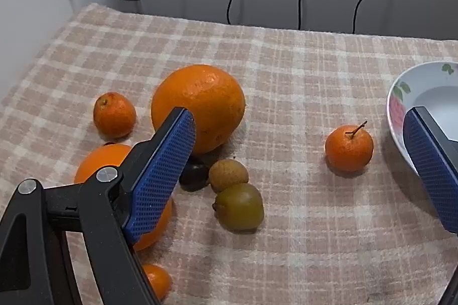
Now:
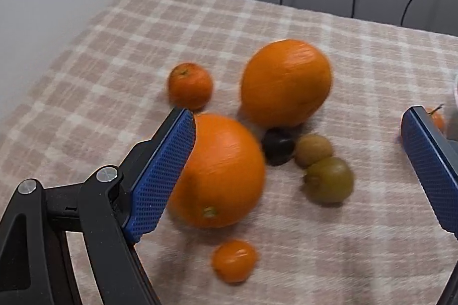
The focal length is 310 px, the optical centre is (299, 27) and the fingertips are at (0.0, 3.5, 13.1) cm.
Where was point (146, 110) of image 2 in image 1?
[79, 140]
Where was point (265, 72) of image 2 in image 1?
[167, 102]
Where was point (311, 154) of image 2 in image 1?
[221, 180]
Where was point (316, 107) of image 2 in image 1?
[228, 132]
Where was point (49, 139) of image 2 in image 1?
out of view
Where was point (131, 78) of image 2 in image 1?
[67, 109]
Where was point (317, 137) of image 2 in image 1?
[230, 162]
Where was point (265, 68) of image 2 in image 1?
[167, 98]
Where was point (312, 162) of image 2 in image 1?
[221, 189]
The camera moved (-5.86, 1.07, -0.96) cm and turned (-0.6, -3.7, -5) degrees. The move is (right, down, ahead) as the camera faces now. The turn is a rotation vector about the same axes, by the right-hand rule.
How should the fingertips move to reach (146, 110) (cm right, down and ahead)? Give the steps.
Match in image 1: (79, 140)
Lens distortion: too large to triangulate
Depth ≈ 22.8 cm
Right of the camera ≈ -12.7 cm
Down from the camera ≈ 6.9 cm
Offset = (right, down, depth) − fingertips = (-12.7, 6.9, 22.8) − (0.0, 3.5, 13.1) = (-12.7, 3.4, 9.7) cm
Between the fingers? no
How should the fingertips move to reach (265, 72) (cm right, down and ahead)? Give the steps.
Match in image 1: (167, 102)
Lens distortion: too large to triangulate
Depth ≈ 20.8 cm
Right of the camera = (x − centre x) × depth ÷ focal length = (265 − 299) × 20.8 ÷ 310 = -2.3 cm
Down from the camera = (y − centre y) × depth ÷ focal length = (72 − 27) × 20.8 ÷ 310 = 3.0 cm
Offset = (right, down, depth) − fingertips = (-2.3, 3.0, 20.8) − (0.0, 3.5, 13.1) = (-2.3, -0.5, 7.7) cm
Between the fingers? no
